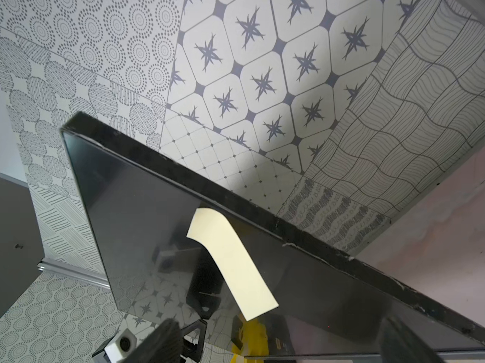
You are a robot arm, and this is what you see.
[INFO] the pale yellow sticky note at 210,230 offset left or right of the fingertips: Left 46 mm
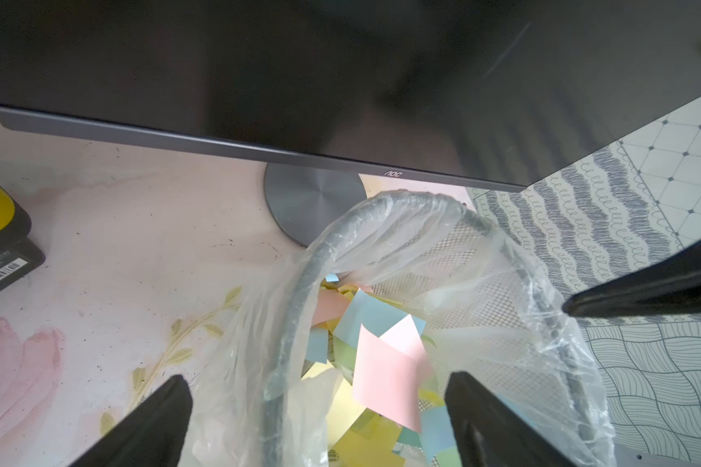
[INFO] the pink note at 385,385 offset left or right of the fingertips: Right 51 mm
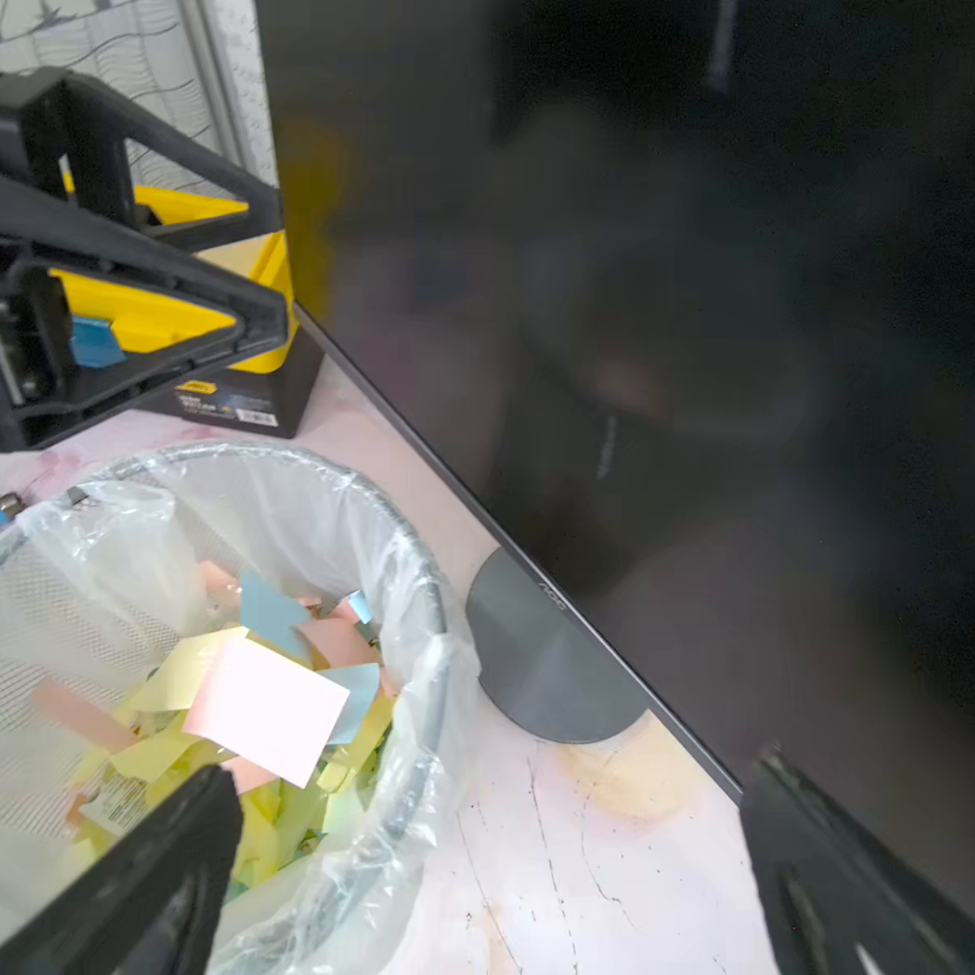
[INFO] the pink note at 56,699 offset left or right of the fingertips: Left 236 mm
